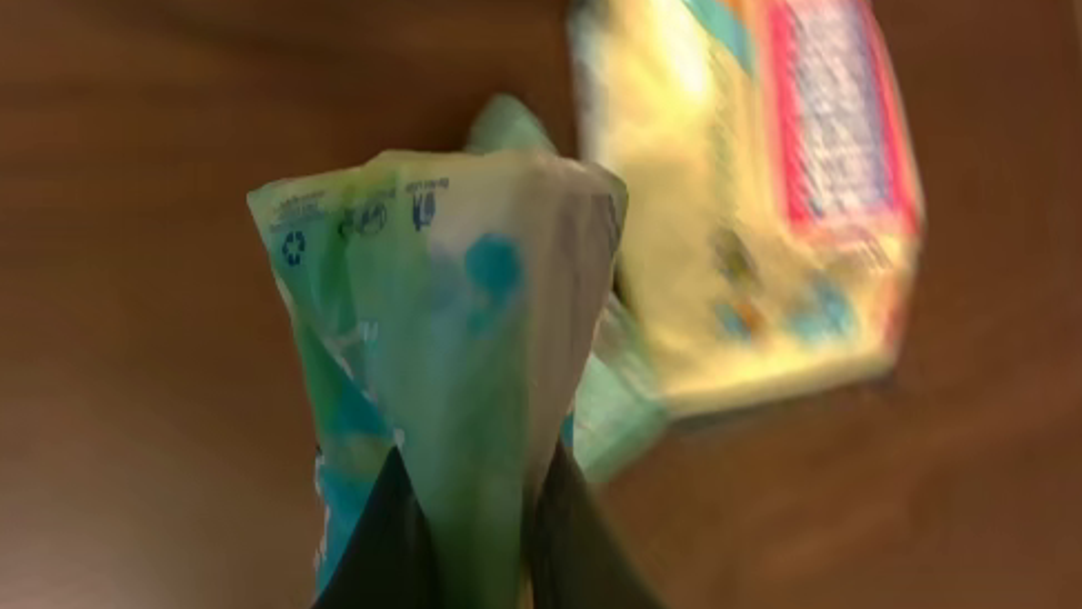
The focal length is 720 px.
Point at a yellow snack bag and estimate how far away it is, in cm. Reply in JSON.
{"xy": [740, 101], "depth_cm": 25.3}
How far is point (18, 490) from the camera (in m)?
0.214
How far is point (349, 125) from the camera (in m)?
0.252
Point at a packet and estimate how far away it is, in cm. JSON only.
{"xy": [438, 250], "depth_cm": 8.2}
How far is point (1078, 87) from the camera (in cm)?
37.8
